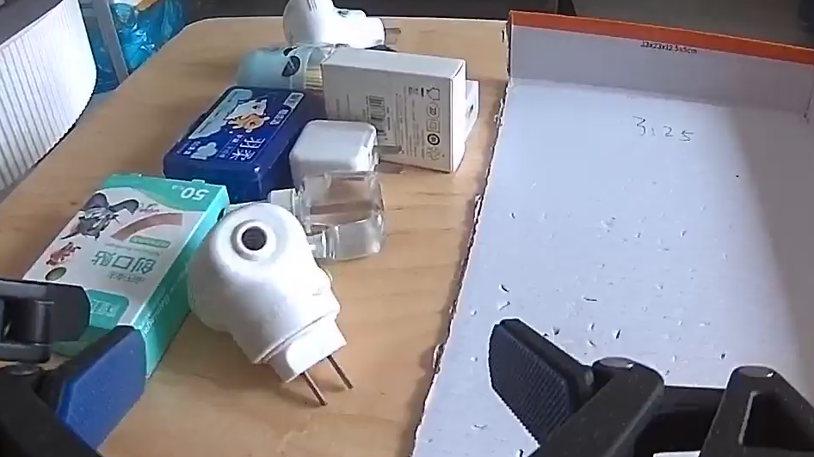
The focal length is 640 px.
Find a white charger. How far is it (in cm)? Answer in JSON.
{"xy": [257, 283], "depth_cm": 21.3}
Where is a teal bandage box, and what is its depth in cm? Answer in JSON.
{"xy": [128, 245], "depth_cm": 26.6}
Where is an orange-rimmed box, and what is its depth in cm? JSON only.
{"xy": [697, 206], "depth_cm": 28.0}
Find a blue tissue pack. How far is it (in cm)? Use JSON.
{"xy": [243, 140], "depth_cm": 32.2}
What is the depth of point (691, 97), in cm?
35.8
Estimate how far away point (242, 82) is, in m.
0.382
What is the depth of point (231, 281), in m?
0.213
